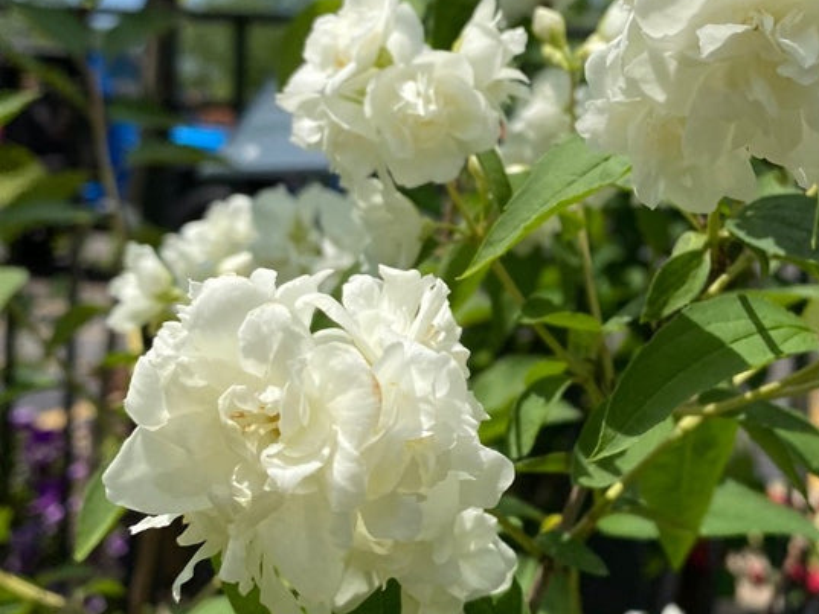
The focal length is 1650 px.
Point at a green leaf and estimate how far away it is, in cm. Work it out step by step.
Pixel: (696, 361)
Endpoints: (578, 444), (783, 310)
Size in pixels = √((783 - 578)² + (444 - 310)²) = 245 px
Actual size ≈ 4.8 cm
Distance from the camera = focal length × actual size / size in pixels = 1650 × 4.8 / 245 = 32.3 cm
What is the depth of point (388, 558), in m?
0.298
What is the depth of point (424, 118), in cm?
37.8
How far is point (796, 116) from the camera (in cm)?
29.2
